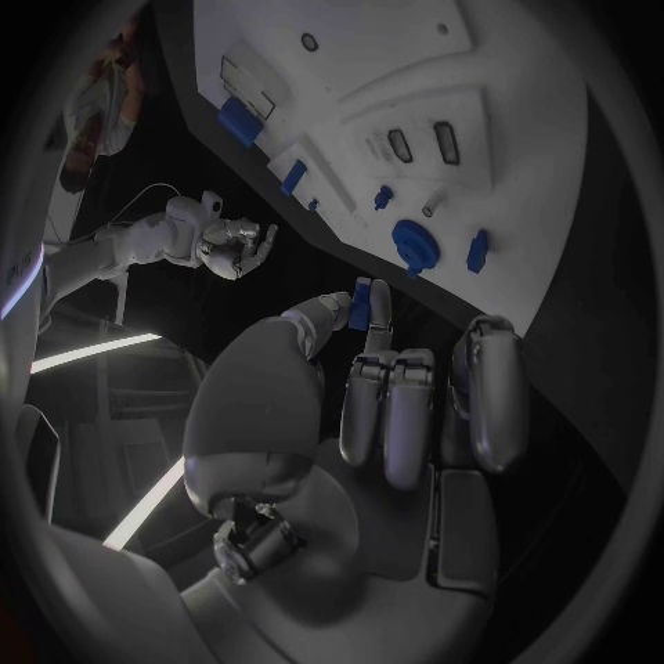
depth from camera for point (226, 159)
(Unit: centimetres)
The camera is 41.5 centimetres from point (226, 159).
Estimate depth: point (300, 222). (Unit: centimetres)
53.1 centimetres from the camera.
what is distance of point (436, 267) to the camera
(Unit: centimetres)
Estimated at 21.6 centimetres.
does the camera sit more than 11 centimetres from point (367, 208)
yes
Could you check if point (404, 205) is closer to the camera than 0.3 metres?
yes
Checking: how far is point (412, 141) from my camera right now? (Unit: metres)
Looks like 0.091 metres.
